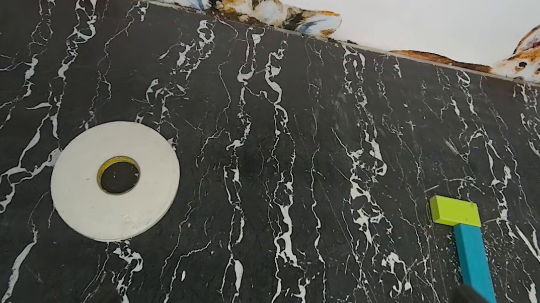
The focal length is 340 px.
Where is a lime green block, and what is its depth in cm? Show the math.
Position in the image: (453, 212)
Edges: (431, 208), (479, 216)
Apparent size = sqrt((479 - 431)**2 + (216 - 208)**2) = 49 px
Physical size ~ 6.4 cm
Depth = focal length * physical size / apparent size = 340 * 6.4 / 49 = 44.4 cm
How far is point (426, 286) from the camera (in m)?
0.384
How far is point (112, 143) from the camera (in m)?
0.367
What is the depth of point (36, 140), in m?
0.359
